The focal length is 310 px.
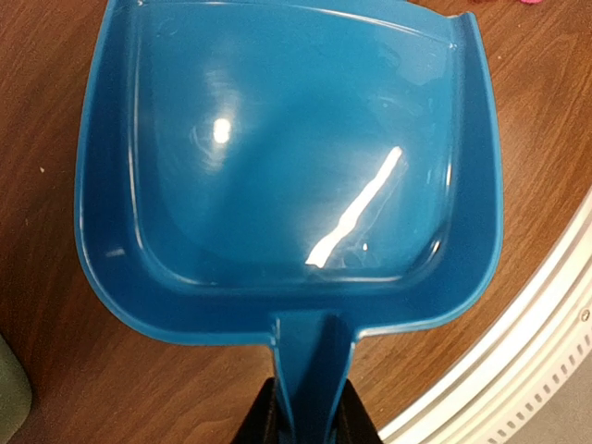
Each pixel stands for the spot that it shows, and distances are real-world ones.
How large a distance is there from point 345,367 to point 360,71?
86 millimetres

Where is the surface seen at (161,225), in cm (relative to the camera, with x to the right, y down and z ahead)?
(-4.0, -0.2, 8.2)

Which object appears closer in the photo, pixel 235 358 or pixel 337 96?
pixel 337 96

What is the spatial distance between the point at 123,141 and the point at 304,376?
8.3cm

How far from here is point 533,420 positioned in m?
0.193

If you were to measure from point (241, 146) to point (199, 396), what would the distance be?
6.73 inches

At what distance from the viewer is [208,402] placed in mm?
180

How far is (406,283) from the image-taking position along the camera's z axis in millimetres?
93

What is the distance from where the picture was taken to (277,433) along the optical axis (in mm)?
65

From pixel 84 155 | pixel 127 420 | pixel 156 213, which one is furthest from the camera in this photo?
pixel 127 420

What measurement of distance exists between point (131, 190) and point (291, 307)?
5.6cm

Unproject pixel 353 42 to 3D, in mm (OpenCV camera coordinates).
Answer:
(16, -61, 87)

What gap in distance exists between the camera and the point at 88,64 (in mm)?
139

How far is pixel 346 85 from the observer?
8.8 centimetres

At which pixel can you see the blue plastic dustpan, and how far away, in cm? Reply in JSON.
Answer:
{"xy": [288, 177], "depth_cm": 8.8}

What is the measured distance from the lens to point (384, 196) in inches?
3.65

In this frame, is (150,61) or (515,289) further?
(515,289)

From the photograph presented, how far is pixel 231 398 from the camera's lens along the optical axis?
180 millimetres
